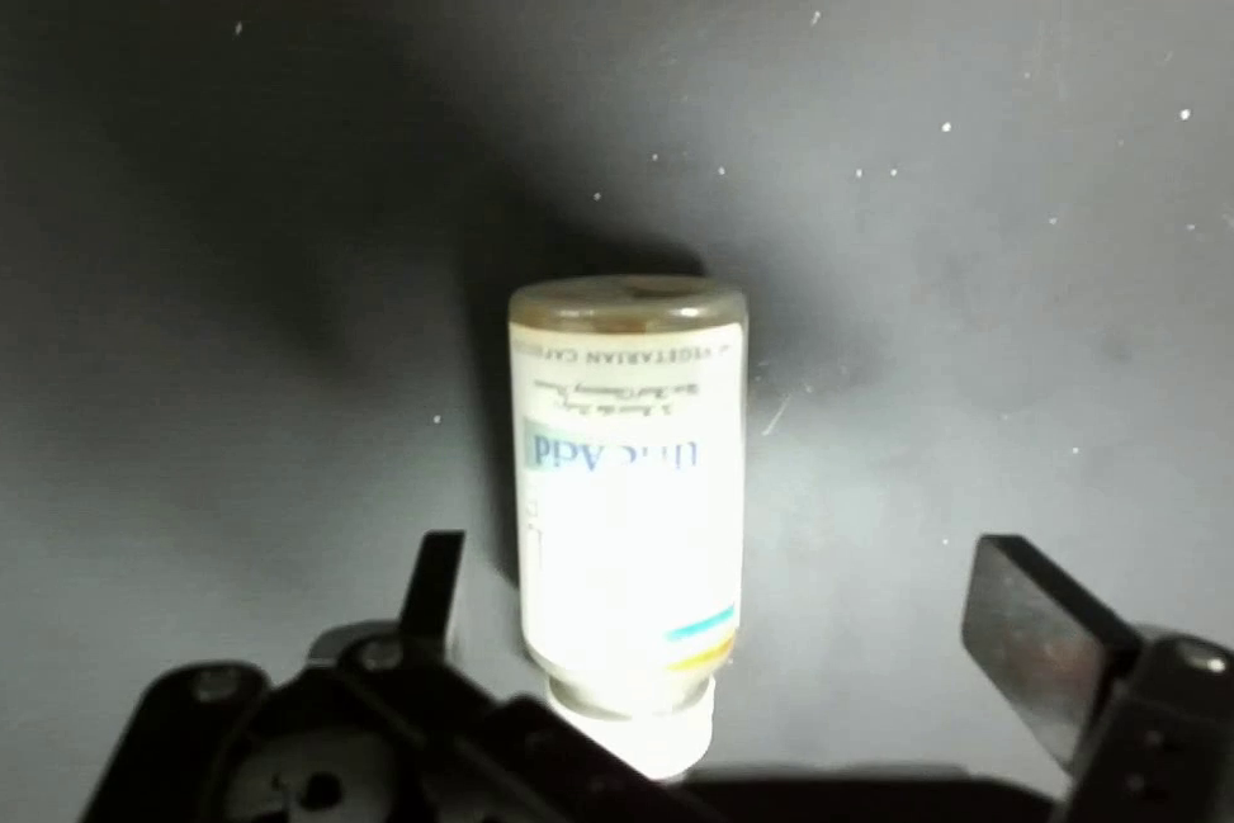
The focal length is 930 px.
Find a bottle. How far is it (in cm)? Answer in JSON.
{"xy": [632, 493], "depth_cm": 18.3}
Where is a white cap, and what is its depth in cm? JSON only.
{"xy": [667, 736], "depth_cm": 20.8}
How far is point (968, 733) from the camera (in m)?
0.269
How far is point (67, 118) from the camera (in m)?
0.201
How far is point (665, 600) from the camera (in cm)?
19.0
